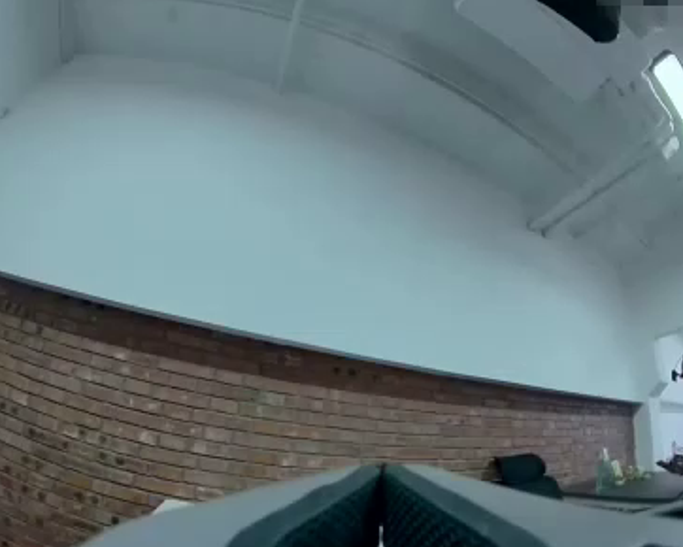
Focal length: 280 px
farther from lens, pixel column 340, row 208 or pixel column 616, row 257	Pixel column 616, row 257.
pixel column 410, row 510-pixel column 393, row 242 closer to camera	Pixel column 410, row 510.
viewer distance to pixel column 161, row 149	4.3 ft.
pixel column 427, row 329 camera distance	4.2 ft.
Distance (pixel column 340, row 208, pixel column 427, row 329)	2.4 ft.
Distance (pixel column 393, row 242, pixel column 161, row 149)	4.1 ft.
